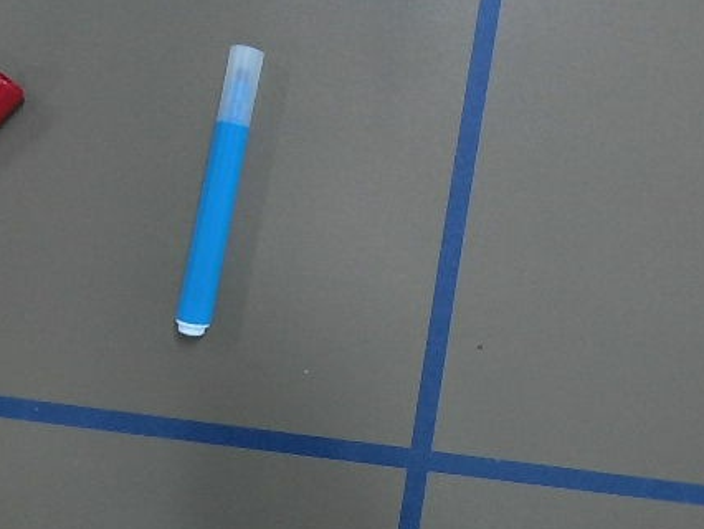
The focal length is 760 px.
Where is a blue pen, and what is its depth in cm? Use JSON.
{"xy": [207, 255], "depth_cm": 34.5}
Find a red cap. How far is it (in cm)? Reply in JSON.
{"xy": [0, 96], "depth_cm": 33.9}
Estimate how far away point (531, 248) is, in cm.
36.4
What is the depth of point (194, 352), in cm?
35.7
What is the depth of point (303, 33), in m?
0.36
